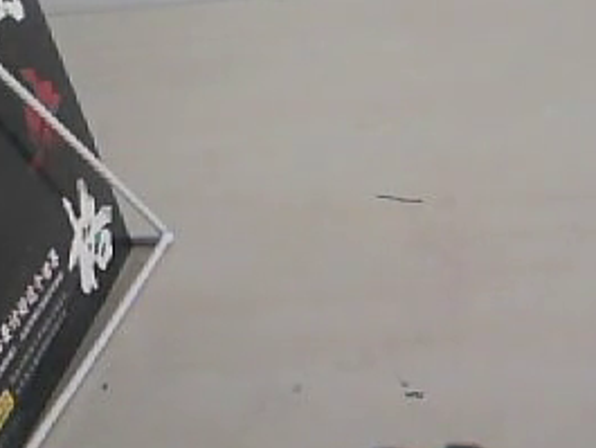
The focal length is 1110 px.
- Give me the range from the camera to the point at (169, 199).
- 52.0 cm
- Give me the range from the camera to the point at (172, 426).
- 39.4 cm
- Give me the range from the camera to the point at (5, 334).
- 39.7 cm
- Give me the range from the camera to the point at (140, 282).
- 46.8 cm
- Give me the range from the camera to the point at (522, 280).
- 41.4 cm
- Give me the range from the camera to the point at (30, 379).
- 40.7 cm
